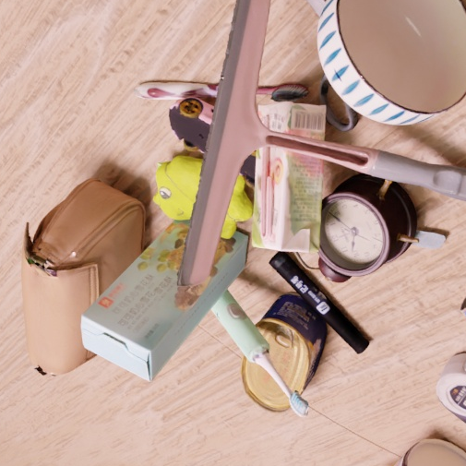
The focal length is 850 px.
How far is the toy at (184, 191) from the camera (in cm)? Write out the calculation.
Edges: (155, 177), (252, 212)
Actual span across the line of sight ≈ 10.0 cm
Apparent span = sqrt((252 - 155)^2 + (212 - 177)^2) = 103 px
Depth = focal length * actual span / apparent span = 850 * 10.0 / 103 = 82.5 cm
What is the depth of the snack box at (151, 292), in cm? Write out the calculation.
Edges: (237, 231), (123, 368)
Actual span across the line of sight ≈ 17.1 cm
Apparent span = sqrt((237 - 123)^2 + (368 - 231)^2) = 178 px
Depth = focal length * actual span / apparent span = 850 * 17.1 / 178 = 81.7 cm
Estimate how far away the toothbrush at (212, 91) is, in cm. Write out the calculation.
Edges: (134, 90), (309, 92)
Actual span across the line of sight ≈ 15.4 cm
Apparent span = sqrt((309 - 134)^2 + (92 - 90)^2) = 175 px
Depth = focal length * actual span / apparent span = 850 * 15.4 / 175 = 74.8 cm
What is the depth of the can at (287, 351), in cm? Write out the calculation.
Edges: (303, 299), (262, 407)
Actual span across the line of sight ≈ 12.2 cm
Apparent span = sqrt((303 - 262)^2 + (407 - 299)^2) = 116 px
Depth = focal length * actual span / apparent span = 850 * 12.2 / 116 = 89.4 cm
